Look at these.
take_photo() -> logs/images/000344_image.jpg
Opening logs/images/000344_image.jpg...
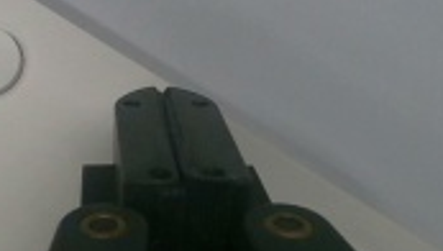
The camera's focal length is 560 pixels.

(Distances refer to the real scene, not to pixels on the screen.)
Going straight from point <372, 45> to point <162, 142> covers 10 centimetres.
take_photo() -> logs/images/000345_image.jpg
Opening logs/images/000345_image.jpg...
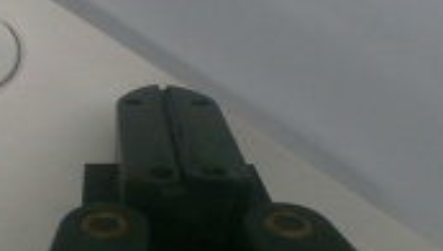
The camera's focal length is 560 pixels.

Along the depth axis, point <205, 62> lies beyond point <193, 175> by 7 centimetres.
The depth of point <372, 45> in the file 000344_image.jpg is 16 centimetres.
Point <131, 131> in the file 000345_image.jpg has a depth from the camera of 8 centimetres.
